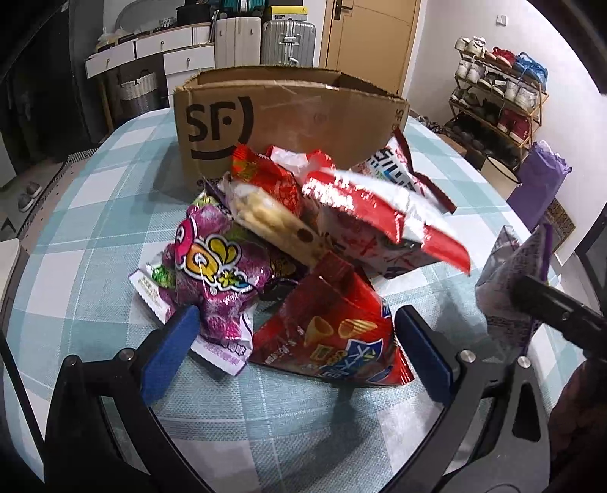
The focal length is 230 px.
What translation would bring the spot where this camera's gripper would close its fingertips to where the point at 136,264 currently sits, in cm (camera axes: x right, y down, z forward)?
(-13.4, -1.3, 3.0)

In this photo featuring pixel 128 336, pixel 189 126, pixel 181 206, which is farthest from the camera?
pixel 181 206

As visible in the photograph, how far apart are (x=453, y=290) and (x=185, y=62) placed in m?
1.76

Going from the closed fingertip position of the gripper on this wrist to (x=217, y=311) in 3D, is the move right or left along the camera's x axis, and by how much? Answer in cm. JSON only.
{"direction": "left", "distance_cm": 3.8}

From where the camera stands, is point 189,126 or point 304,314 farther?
point 189,126

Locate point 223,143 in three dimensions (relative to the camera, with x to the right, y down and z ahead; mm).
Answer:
(-62, -79, 177)

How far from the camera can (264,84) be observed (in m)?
0.15

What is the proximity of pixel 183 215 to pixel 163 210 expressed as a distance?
2.7 cm

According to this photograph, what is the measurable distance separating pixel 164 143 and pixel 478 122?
1.97 meters

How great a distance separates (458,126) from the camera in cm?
133.2

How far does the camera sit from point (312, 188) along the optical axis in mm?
96

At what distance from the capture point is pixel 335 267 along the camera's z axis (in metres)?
0.10

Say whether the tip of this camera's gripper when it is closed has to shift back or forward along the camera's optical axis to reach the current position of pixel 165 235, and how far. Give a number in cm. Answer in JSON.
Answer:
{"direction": "forward", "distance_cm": 5.4}

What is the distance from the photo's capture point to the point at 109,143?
319 millimetres

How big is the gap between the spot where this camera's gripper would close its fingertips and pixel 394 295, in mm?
82

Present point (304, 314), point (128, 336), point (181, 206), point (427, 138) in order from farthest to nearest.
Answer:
point (427, 138), point (181, 206), point (128, 336), point (304, 314)

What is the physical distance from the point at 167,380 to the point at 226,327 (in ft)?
0.14

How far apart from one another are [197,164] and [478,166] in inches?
69.18

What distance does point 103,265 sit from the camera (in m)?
0.15

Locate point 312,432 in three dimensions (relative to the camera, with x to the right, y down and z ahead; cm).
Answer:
(0.8, 11.0, 9.8)

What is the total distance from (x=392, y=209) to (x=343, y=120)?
0.377ft

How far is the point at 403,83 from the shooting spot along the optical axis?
205.0cm

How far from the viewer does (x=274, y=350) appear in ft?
0.36

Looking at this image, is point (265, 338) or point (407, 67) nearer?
point (265, 338)

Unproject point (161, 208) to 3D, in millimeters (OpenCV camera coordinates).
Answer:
(-138, -30, 207)

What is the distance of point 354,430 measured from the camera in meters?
0.10

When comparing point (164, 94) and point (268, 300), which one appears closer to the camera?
point (268, 300)
